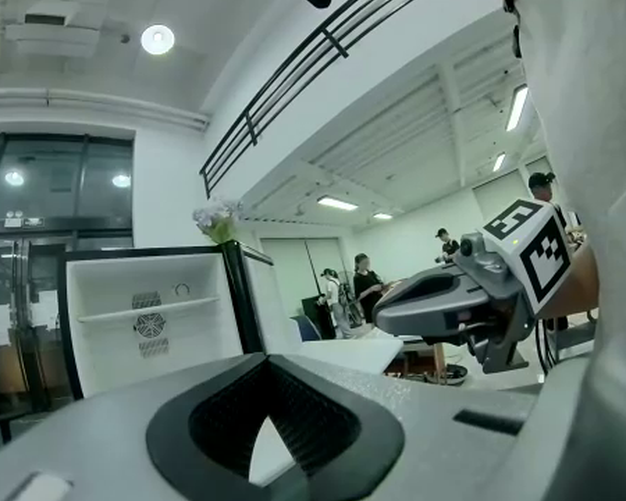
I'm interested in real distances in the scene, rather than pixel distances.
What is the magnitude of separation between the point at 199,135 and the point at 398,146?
13.011ft

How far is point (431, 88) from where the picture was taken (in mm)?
1943

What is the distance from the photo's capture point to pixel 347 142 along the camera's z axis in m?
2.616

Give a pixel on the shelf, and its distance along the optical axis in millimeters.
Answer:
(110,316), 324 millimeters

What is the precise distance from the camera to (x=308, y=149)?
2264 mm

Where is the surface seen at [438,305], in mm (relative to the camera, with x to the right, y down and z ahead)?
(111, 47, 174)

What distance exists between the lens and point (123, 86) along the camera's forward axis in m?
2.248

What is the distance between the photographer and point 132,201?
253.4 centimetres

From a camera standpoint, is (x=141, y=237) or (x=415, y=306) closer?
(x=415, y=306)

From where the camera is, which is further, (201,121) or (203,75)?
(201,121)

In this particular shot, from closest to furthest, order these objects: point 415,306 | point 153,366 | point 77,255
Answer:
point 415,306 → point 77,255 → point 153,366

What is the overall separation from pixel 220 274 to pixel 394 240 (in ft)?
20.731

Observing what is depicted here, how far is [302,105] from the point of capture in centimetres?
212.5

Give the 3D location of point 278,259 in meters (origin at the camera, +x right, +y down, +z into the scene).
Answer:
(-0.786, 0.211, 4.837)

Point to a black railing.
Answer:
(355,20)

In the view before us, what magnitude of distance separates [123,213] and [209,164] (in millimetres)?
1841

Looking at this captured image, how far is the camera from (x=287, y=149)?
2.274 meters

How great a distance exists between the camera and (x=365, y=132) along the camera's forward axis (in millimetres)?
2520

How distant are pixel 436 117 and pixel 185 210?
162.44 inches
